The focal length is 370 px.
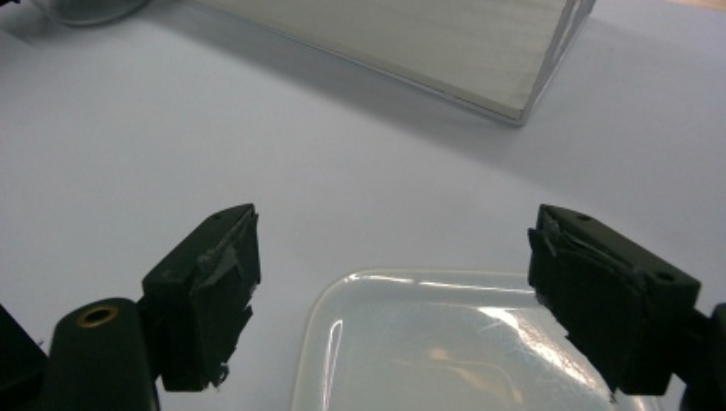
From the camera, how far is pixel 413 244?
0.767 ft

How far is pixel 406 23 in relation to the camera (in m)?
0.33

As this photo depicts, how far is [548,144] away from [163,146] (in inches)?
11.50

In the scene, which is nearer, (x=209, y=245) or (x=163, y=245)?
(x=209, y=245)

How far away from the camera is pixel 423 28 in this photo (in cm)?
32.4

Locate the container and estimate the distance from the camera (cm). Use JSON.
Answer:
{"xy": [428, 351], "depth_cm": 19.9}

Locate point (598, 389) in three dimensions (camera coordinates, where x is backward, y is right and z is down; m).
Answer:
(-0.182, 0.117, 0.091)

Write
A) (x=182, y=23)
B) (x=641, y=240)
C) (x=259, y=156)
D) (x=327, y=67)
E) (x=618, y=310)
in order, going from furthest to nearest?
(x=182, y=23), (x=327, y=67), (x=259, y=156), (x=641, y=240), (x=618, y=310)

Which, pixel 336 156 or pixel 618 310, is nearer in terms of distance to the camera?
pixel 618 310

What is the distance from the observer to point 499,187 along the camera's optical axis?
0.25 metres

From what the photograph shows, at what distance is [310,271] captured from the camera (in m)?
0.23

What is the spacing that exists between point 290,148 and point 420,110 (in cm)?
10.5

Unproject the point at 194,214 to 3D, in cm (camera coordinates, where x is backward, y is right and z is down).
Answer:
(-25.7, -11.6, 0.7)

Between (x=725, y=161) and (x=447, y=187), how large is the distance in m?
0.19

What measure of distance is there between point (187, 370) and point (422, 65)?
28.5 cm

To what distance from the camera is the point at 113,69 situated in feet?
1.14

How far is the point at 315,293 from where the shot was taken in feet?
0.73

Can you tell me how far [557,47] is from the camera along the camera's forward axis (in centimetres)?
22.7
